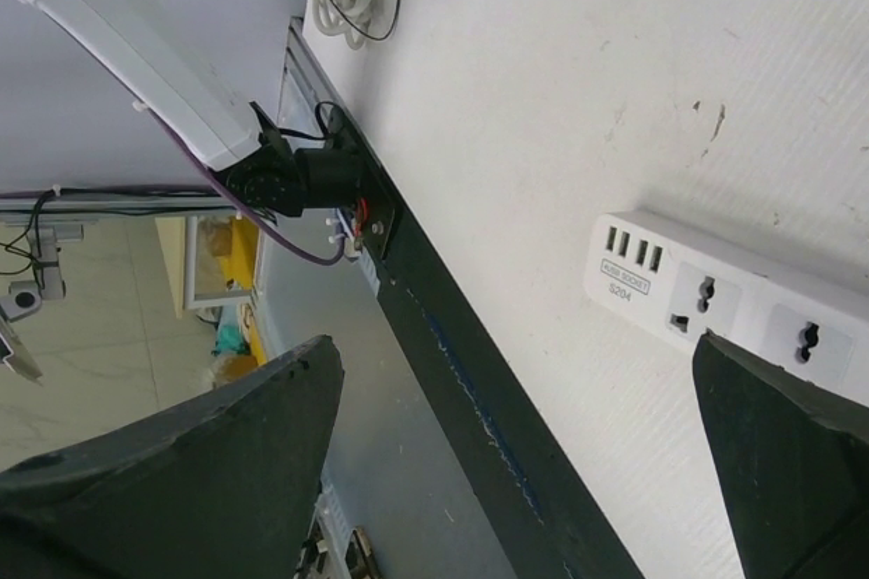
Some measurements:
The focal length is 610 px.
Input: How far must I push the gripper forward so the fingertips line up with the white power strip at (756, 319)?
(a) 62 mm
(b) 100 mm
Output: a
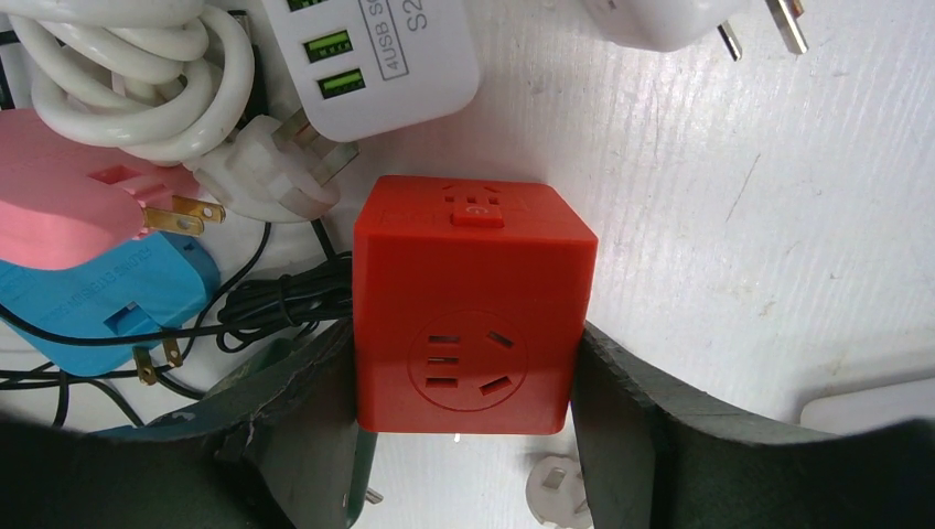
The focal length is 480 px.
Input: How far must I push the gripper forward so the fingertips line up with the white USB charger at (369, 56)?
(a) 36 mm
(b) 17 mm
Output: a
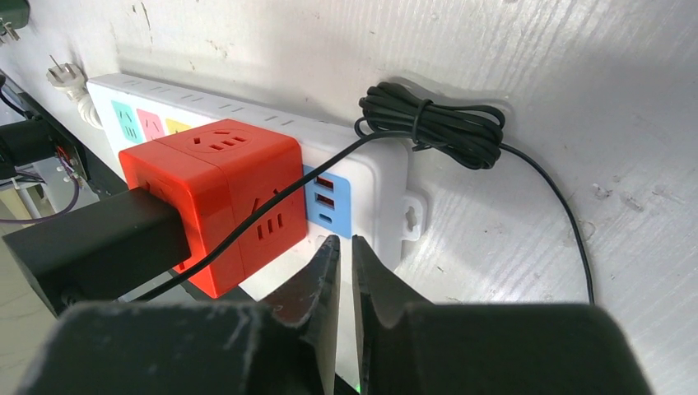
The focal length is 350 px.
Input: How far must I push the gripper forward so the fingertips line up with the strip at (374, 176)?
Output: 24 mm
